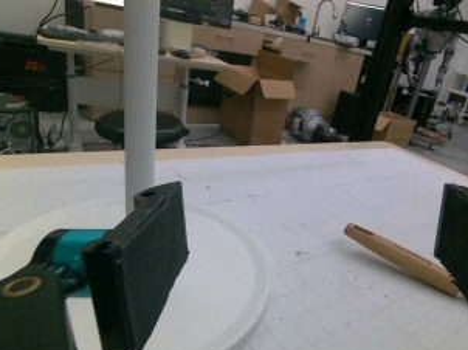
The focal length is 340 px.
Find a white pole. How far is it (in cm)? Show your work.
Location: (147, 82)
Edges: (124, 106), (155, 106)
Size in the image = 155 - 124 = 31 px
Real size ≈ 1.8 cm
Distance = focal length · real size / size in the image = 340 · 1.8 / 31 = 19.7 cm
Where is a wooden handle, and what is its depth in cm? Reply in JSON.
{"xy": [422, 268], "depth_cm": 32.2}
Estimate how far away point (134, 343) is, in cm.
6.7
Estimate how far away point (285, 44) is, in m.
2.750
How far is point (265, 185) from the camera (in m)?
0.467
